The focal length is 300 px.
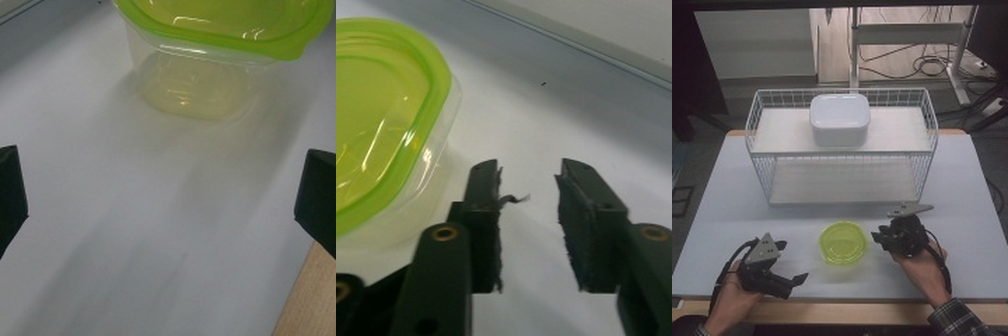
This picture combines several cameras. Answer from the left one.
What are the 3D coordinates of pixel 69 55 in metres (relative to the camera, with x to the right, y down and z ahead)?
(-0.067, -0.076, 0.200)

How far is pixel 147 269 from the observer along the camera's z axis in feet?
0.433

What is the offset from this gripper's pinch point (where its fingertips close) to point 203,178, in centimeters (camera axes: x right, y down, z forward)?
(1.9, 0.3, 4.9)

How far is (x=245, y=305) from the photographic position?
0.130 metres

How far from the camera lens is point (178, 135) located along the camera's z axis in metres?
0.175

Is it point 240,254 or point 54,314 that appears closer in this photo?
point 54,314

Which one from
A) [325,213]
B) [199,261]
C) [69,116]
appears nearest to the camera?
[325,213]

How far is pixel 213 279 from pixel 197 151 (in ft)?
0.222

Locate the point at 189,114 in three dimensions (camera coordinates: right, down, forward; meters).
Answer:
(0.012, -0.032, 0.183)

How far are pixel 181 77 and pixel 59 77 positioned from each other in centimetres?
7.9

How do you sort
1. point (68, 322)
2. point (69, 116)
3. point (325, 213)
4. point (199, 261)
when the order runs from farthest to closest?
point (69, 116) → point (199, 261) → point (68, 322) → point (325, 213)

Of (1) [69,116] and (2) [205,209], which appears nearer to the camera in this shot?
(2) [205,209]

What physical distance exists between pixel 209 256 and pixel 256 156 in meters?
0.065

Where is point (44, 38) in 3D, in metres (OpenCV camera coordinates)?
(-0.087, -0.091, 0.206)

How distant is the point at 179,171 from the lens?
0.161m

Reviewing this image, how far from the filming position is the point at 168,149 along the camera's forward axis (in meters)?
0.168

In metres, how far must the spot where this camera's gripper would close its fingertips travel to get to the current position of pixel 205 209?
0.047

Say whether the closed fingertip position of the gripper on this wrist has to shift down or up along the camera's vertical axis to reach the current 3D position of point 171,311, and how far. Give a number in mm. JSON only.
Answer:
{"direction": "down", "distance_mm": 57}

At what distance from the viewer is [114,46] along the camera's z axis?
210 mm

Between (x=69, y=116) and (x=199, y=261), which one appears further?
(x=69, y=116)

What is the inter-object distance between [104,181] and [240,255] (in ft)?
0.242

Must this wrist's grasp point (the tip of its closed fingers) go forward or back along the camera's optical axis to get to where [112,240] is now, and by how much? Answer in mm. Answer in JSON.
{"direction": "forward", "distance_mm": 25}

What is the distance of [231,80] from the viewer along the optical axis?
0.204 m

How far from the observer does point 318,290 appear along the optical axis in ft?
0.471

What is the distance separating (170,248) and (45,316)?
0.193 ft

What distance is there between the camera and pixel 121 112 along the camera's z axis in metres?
0.178

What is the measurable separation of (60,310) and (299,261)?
107mm
